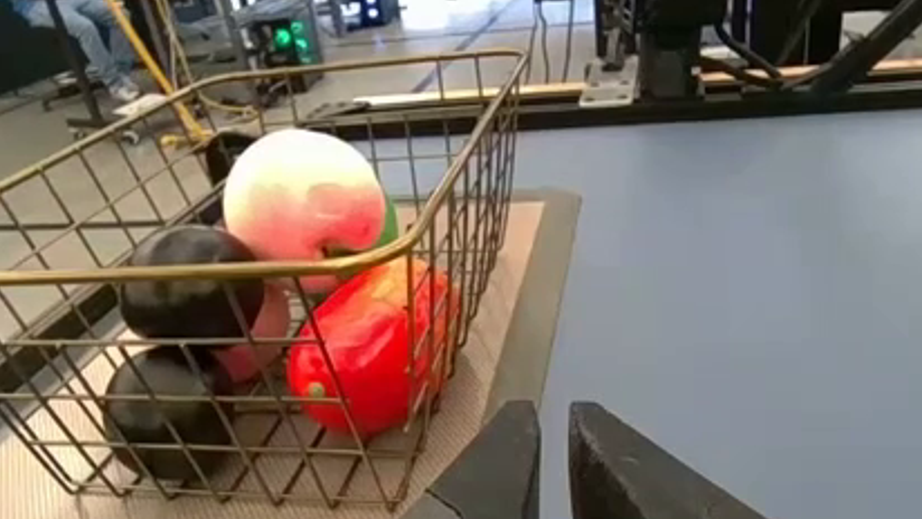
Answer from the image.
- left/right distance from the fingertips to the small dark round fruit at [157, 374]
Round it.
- Left 0.16 meters.
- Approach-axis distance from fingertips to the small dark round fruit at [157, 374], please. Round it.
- 0.19 meters.
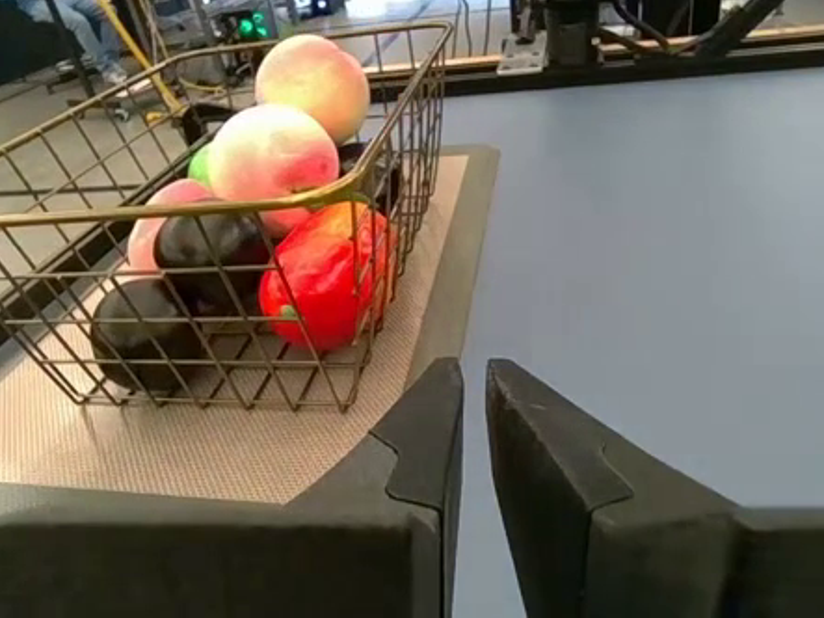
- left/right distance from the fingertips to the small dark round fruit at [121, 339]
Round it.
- Left 0.16 meters.
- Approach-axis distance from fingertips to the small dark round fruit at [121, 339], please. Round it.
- 0.18 meters.
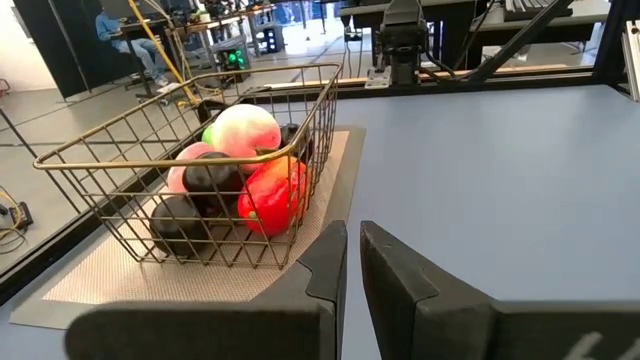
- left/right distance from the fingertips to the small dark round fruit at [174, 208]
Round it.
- Left 0.15 meters.
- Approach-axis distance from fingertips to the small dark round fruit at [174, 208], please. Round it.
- 0.19 meters.
